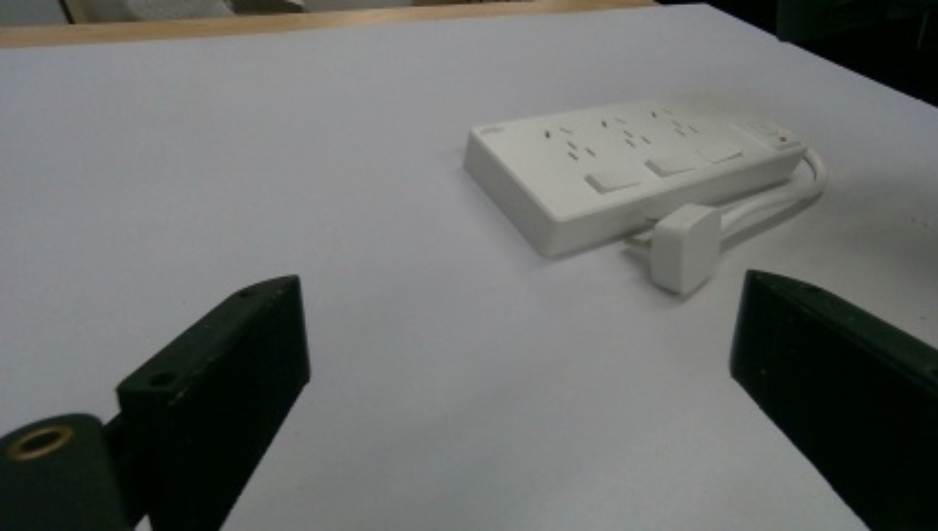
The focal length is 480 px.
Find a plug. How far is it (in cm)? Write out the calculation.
Position in the image: (684, 235)
Endpoints: (685, 206), (685, 293)
Size in the image = 293 − 206 = 87 px
Actual size ≈ 4.0 cm
Depth = focal length × actual size / size in the image = 480 × 4.0 / 87 = 22.1 cm
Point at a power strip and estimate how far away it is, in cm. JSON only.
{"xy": [585, 171], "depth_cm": 25.3}
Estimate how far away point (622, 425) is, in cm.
17.9
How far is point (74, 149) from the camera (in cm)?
24.8
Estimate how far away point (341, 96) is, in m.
0.325
